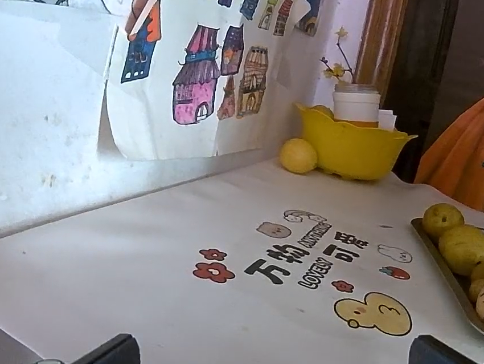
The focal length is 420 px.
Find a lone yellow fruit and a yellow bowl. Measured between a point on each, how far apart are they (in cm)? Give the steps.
Lone yellow fruit: at (298, 156), depth: about 65.4 cm
Yellow bowl: at (350, 145), depth: about 65.9 cm
Difference in the image plane: about 8.7 cm
Depth difference = 65.9 - 65.4 = 0.5 cm
Distance = sqrt(difference in the image plane^2 + depth difference^2) = sqrt(8.7^2 + 0.5^2) = 8.7 cm
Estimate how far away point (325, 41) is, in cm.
76.9
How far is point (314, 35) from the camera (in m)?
0.71
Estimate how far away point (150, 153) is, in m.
0.38
